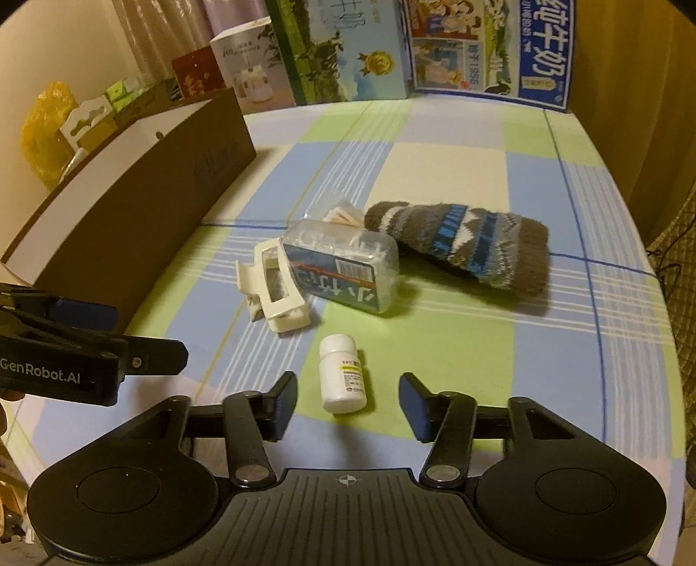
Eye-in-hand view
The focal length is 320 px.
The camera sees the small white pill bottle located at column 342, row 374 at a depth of 197 millimetres.
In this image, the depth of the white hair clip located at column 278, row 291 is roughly 249 millimetres.
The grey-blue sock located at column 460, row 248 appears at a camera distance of 214 millimetres.
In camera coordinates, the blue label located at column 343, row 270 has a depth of 225 millimetres.
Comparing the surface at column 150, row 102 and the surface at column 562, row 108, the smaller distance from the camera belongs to the surface at column 562, row 108.
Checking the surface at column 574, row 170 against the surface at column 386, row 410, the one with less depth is the surface at column 386, row 410.
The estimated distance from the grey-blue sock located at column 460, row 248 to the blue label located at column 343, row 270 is 84 millimetres.
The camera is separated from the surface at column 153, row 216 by 294 millimetres.
